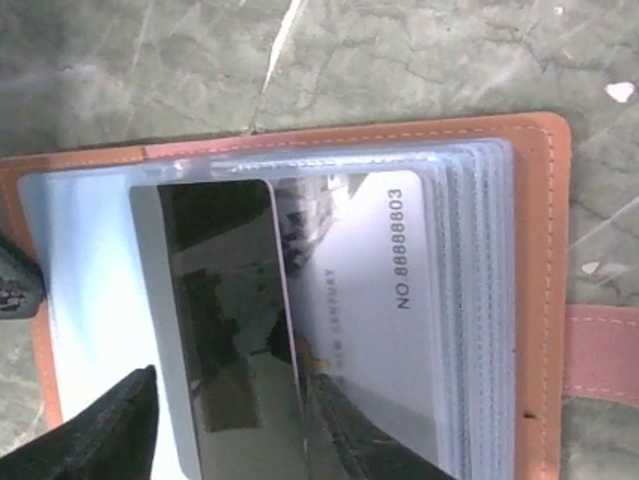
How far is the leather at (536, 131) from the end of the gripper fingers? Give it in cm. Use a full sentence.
The distance separating the leather at (536, 131) from the fingertips is 8.4 centimetres.

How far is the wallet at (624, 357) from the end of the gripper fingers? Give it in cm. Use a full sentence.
The distance separating the wallet at (624, 357) from the fingertips is 8.6 centimetres.

